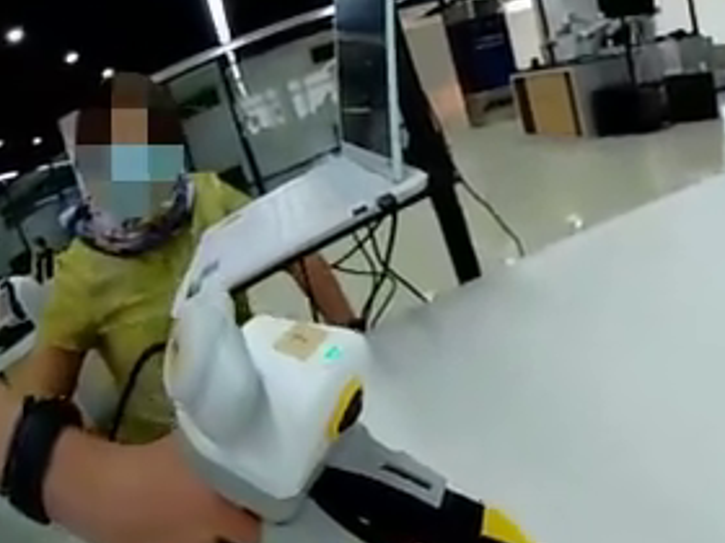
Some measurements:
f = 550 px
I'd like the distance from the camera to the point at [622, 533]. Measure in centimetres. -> 24.2
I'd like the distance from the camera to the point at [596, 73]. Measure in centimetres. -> 439.1
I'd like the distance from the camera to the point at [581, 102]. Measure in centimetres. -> 444.2
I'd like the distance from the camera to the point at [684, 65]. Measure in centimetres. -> 427.4
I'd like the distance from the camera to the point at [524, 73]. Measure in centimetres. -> 488.9
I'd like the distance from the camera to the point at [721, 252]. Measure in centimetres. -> 47.8
